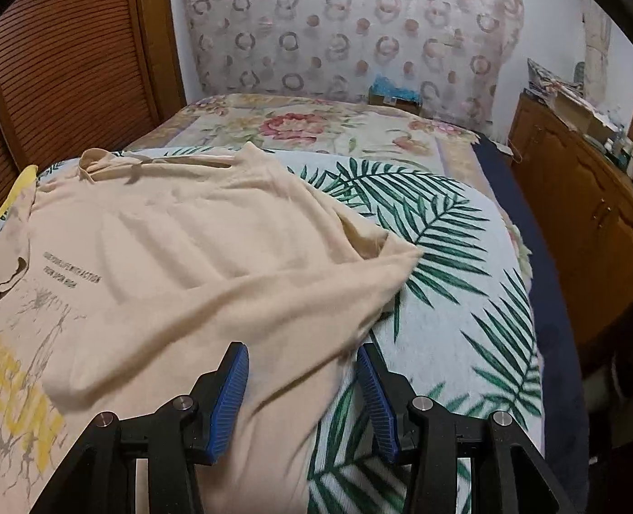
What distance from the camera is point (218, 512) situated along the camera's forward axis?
6.7 cm

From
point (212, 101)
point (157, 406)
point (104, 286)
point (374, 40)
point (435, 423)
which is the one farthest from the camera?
point (374, 40)

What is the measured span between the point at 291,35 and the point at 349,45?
379 millimetres

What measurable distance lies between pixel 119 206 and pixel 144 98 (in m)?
1.161

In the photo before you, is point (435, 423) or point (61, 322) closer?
point (435, 423)

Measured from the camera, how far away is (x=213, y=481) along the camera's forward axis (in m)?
0.075

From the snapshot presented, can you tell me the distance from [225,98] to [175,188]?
1252mm

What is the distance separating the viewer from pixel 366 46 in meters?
1.401

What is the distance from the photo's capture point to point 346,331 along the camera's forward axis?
11.9 cm

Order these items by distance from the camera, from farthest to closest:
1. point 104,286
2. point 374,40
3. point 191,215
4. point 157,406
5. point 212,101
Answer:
point 374,40
point 212,101
point 191,215
point 104,286
point 157,406

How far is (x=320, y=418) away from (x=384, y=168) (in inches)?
7.61

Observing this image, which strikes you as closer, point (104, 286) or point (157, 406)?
point (157, 406)

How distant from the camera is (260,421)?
95 mm

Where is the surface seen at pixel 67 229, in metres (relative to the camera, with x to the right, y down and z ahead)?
(-0.205, -0.028, 0.168)

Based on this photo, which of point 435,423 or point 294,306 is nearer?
point 435,423

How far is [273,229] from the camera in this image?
0.518 feet

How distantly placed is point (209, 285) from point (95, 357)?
0.073m

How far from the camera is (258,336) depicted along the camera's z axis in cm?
11.8

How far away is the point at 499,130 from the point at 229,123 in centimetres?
171.1

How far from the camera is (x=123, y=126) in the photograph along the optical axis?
34.35 inches

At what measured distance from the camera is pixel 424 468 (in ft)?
0.162

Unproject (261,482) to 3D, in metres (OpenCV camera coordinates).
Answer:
(-0.019, 0.081, 0.078)

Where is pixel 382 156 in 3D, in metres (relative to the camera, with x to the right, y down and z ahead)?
(0.197, -0.299, 0.791)
